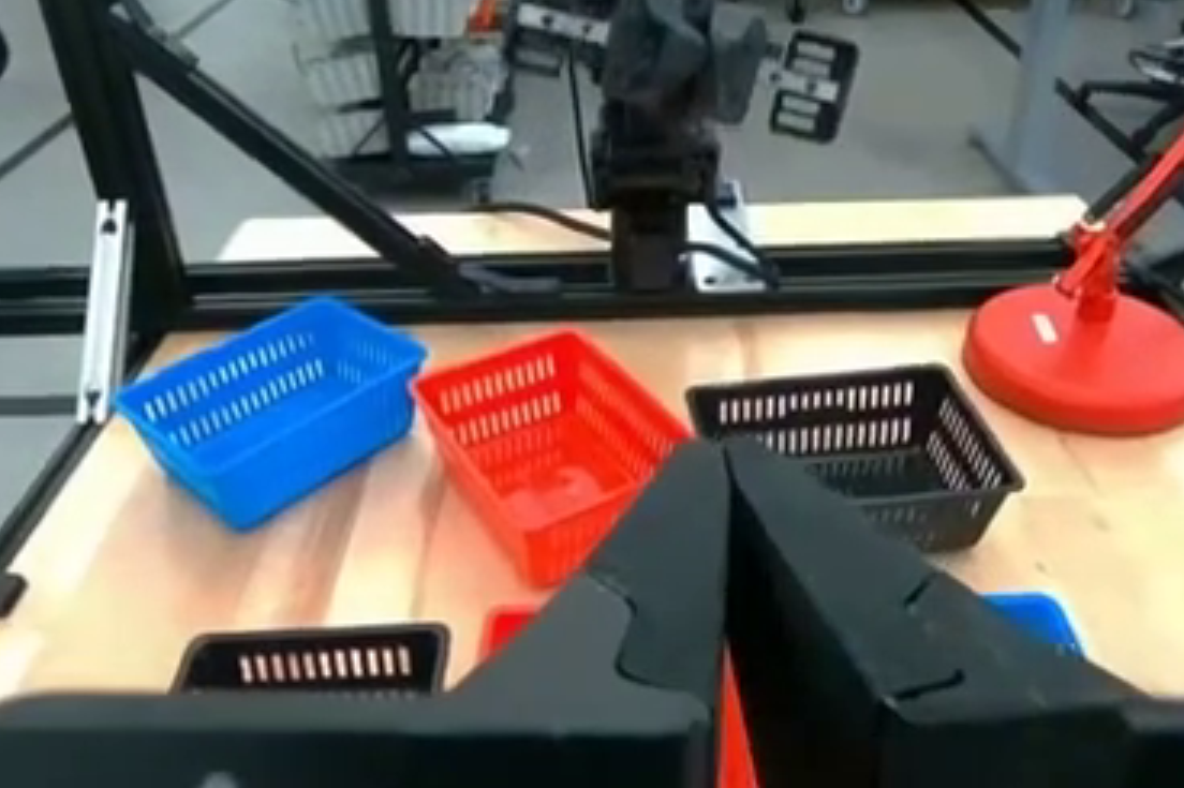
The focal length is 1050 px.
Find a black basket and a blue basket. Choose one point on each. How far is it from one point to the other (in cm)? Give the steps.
Black basket: at (371, 660), depth ≈ 44.5 cm
Blue basket: at (271, 451), depth ≈ 56.0 cm
Gap in the image plane ≈ 10.9 cm
Depth gap = 56.0 - 44.5 = 11.5 cm
Distance = sqrt(gap in the image plane^2 + depth gap^2) = sqrt(10.9^2 + 11.5^2) = 15.8 cm
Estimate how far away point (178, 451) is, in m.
0.549
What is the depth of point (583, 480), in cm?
60.4
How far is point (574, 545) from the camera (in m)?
0.513
